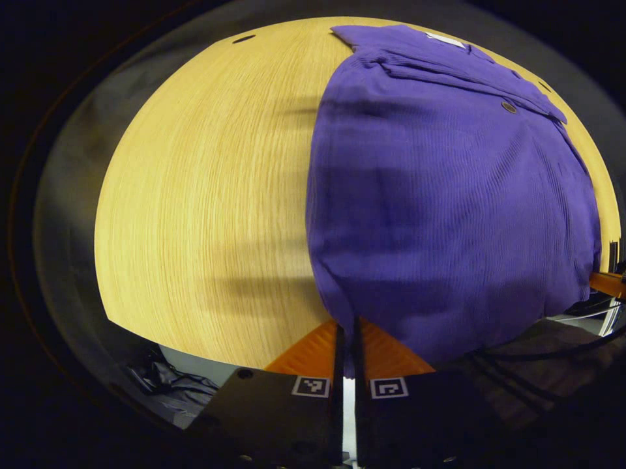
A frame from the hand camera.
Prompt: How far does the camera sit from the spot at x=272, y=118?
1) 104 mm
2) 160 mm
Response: 2

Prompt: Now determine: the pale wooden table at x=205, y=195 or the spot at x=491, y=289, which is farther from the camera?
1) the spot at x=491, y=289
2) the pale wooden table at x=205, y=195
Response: 2

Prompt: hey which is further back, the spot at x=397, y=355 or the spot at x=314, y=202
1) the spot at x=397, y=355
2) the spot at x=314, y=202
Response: 2

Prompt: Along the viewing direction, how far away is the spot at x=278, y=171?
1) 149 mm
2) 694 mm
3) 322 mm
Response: 1

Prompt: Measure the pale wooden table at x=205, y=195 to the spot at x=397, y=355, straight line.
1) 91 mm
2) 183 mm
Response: 2

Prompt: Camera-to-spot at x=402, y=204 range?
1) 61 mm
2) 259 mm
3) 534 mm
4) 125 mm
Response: 4

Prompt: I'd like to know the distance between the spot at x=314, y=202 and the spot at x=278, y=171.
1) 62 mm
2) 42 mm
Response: 2

